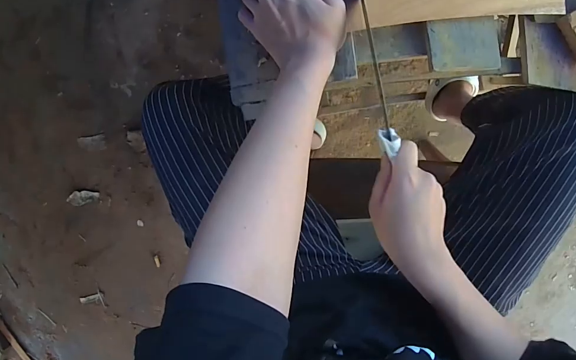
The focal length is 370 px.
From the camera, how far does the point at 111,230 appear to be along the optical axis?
4.059ft

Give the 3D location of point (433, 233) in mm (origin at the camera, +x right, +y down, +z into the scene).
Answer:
(131, 48, 310)

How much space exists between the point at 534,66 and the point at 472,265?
26.8 centimetres

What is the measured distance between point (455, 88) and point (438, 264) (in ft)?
1.788

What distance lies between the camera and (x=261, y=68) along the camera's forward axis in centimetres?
42.7

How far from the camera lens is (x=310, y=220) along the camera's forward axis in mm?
497

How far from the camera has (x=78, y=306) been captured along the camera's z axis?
53.27 inches

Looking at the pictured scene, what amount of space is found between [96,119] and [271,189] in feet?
3.729

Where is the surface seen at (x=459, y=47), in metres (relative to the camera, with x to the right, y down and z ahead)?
(0.173, -0.142, 0.332)

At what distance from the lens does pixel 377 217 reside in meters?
0.329

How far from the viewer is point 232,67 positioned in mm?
434

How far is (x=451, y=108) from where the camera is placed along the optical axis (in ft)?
2.282

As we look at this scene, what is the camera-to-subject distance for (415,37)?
35.2cm

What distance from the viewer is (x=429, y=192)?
0.308 meters

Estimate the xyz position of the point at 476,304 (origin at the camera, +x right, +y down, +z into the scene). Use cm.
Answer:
(18.0, 12.2, 30.5)
